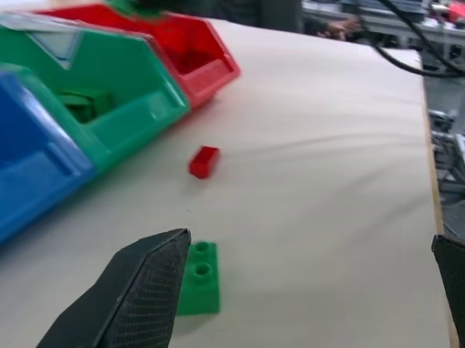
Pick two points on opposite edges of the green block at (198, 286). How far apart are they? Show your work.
Physical size ≈ 3.6 cm
Endpoints: (198, 242), (198, 314)
Size in the image = 314 − 242 = 72 px
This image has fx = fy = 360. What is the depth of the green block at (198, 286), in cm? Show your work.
Depth = focal length × physical size ÷ size in the image = 360 × 3.6 ÷ 72 = 18.0 cm
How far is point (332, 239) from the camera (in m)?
0.229
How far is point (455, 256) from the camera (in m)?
0.090
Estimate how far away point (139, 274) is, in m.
0.069
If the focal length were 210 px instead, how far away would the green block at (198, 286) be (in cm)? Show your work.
Depth = focal length × physical size ÷ size in the image = 210 × 3.6 ÷ 72 = 10.5 cm
